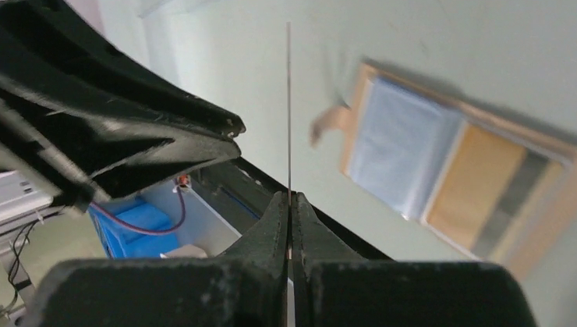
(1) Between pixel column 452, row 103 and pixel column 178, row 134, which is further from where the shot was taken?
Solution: pixel column 452, row 103
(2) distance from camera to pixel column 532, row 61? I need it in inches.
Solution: about 6.9 inches
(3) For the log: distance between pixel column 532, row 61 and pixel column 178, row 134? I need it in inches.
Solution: about 7.6 inches
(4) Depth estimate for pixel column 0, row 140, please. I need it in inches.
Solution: about 6.0 inches
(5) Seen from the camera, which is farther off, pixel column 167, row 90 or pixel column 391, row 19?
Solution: pixel column 391, row 19
